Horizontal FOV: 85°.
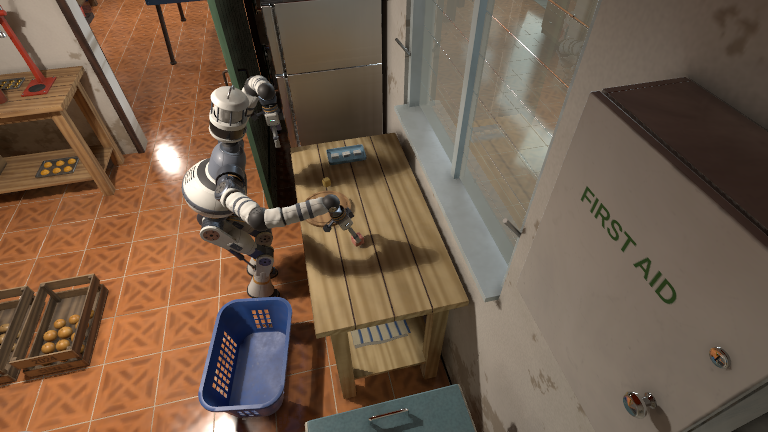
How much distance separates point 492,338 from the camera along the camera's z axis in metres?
1.509

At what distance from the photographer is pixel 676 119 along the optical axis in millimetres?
513

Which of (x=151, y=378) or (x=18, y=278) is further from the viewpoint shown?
(x=18, y=278)

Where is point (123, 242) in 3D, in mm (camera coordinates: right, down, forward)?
(-1798, 183, 2891)

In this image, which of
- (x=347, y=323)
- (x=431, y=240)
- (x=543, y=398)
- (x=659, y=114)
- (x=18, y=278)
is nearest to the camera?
(x=659, y=114)

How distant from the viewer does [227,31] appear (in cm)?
209.5

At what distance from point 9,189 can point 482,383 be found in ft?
11.369

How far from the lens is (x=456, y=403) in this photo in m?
1.341

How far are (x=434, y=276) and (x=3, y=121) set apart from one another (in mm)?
2918

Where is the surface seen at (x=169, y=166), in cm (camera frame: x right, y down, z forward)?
(-176.9, -40.8, 345.5)

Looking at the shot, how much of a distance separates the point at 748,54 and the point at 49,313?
319.1cm

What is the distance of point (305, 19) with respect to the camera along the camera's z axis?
6.928 feet

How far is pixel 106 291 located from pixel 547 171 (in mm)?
2704

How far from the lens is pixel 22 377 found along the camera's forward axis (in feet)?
7.358

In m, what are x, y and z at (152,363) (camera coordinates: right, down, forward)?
(-1.265, 0.806, 2.290)

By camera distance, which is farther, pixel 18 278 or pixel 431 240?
pixel 18 278

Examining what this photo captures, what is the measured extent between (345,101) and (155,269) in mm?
1644

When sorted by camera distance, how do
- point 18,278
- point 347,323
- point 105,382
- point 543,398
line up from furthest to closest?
point 18,278
point 105,382
point 347,323
point 543,398

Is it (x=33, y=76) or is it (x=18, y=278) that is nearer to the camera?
(x=18, y=278)

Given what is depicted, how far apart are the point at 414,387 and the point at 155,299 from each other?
165.4 cm

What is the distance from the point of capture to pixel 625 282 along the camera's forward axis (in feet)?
1.833

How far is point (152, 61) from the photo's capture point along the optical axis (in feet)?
15.566

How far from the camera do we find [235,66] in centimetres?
217.5
